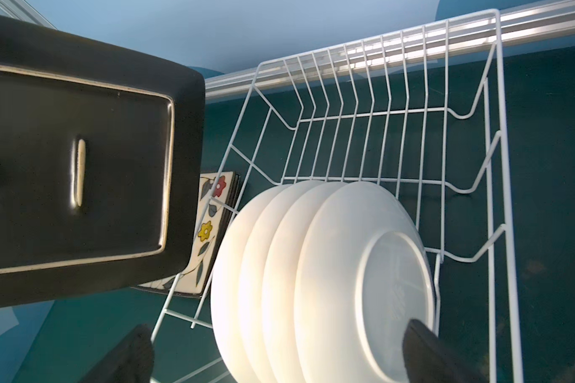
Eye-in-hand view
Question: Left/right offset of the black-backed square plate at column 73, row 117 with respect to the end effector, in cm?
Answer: 15.4 centimetres to the left

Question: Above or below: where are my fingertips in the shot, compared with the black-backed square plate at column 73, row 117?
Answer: below

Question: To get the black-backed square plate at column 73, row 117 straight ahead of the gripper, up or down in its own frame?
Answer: up

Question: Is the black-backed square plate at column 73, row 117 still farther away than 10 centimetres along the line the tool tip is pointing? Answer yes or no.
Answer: yes

